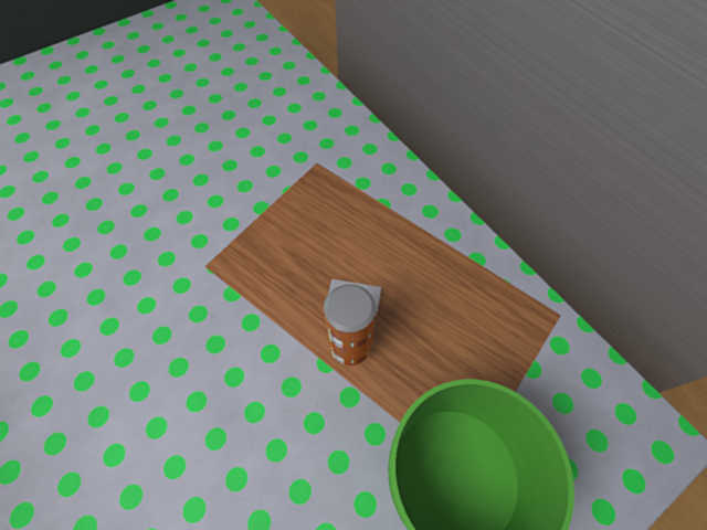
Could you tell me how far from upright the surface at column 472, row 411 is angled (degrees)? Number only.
6
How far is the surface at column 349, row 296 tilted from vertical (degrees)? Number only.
90
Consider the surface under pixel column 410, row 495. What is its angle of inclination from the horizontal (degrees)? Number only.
0
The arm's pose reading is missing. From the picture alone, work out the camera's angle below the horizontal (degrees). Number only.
62
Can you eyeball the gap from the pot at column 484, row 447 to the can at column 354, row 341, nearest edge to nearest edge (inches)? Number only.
3.3
